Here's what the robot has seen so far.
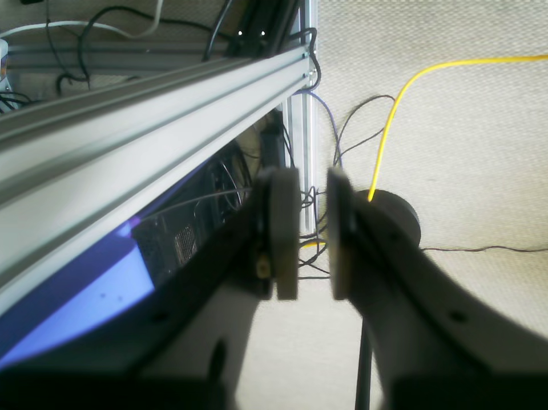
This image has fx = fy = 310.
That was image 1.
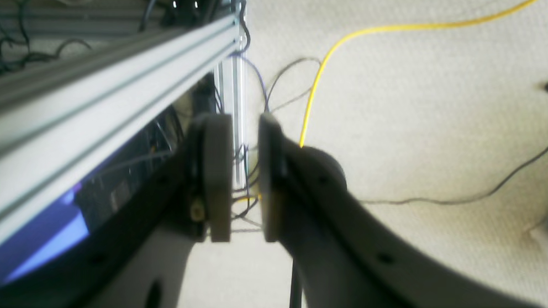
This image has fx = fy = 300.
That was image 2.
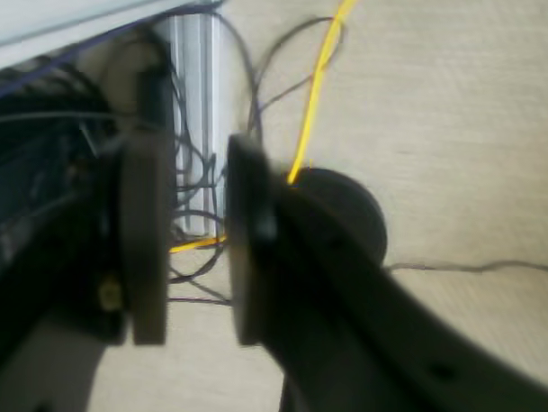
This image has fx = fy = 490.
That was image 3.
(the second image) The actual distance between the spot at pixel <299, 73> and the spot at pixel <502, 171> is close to 44.8 cm.
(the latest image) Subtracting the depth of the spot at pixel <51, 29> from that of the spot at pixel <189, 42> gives 35.5 cm.
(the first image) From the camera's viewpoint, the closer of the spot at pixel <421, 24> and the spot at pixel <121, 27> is the spot at pixel <421, 24>.
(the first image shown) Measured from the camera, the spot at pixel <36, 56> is 71.2 cm away.
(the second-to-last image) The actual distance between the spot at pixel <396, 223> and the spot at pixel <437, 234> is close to 9.2 cm.
